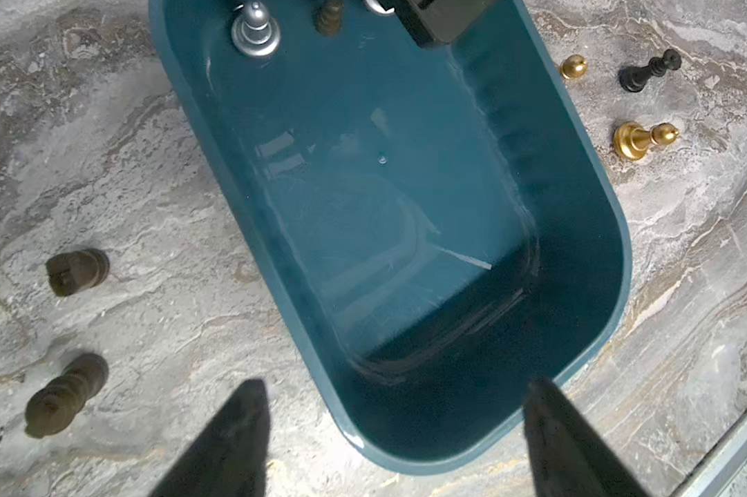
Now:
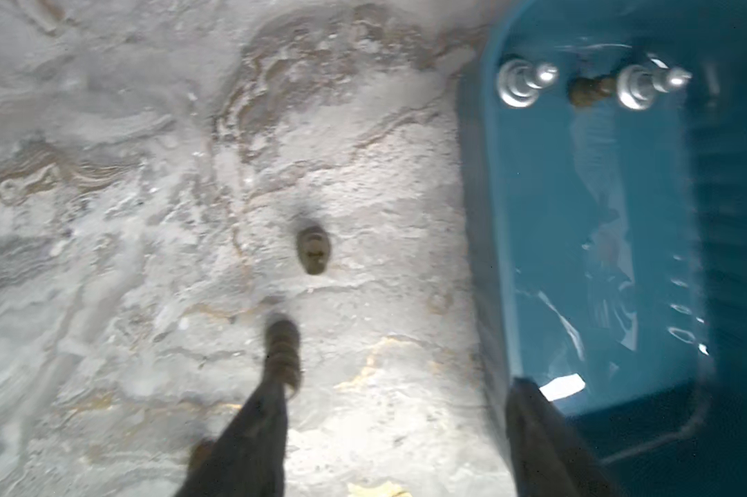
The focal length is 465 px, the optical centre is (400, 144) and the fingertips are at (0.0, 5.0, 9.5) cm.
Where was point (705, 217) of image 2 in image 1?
[483, 90]
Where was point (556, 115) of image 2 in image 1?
[310, 48]
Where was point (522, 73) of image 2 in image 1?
[247, 20]
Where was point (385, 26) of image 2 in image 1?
[100, 25]
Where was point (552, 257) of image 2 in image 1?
[350, 182]
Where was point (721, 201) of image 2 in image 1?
[486, 70]
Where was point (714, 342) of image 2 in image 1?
[527, 197]
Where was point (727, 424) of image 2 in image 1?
[557, 265]
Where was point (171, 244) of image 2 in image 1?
out of view
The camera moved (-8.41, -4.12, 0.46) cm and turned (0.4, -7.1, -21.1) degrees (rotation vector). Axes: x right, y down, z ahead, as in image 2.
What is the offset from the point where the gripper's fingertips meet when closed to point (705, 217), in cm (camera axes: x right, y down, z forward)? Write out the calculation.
In image 1: (483, 90)
Lens distortion: small
Corrected for the turn = (483, 90) rotated by (-0.4, 7.1, 21.1) degrees = (557, 137)
Parallax in x = 557 - 705 = -148 px
Pixels from centre = 557 - 400 = 157 px
Depth = (focal length * move right - pixels from centre * move ahead) / parallax = (465 * (-8.41) - 157 * 0.46) / (-148) = (-3910.65 - 72.22) / (-148) = -3982.87 / (-148) = 26.9 cm
Right of the camera ~ 17.7 cm
Down from the camera ~ 3.9 cm
Offset = (right, down, depth) - fingertips = (17.7, 3.9, 26.9) - (0.0, 5.0, 9.5) = (17.7, -1.1, 17.4) cm
Would closing now pinch that exact spot? no
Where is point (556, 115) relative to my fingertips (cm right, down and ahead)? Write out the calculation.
In image 1: (310, 48)
Lens distortion: small
Corrected for the turn = (310, 48) rotated by (-0.4, 7.1, 21.1) degrees = (407, 37)
Parallax in x = 407 - 556 = -149 px
Pixels from centre = 407 - 400 = 7 px
Depth = (focal length * move right - pixels from centre * move ahead) / parallax = (465 * (-8.41) - 7 * 0.46) / (-149) = (-3910.65 - 3.22) / (-149) = -3913.87 / (-149) = 26.3 cm
Right of the camera = (x - centre x) * depth / focal length = (556 - 400) * 26.3 / 465 = 8.8 cm
Down from the camera = (y - centre y) * depth / focal length = (115 - 144) * 26.3 / 465 = -1.6 cm
Offset = (right, down, depth) - fingertips = (8.8, -1.6, 26.3) - (0.0, 5.0, 9.5) = (8.8, -6.6, 16.8) cm
Would closing now pinch that exact spot? no
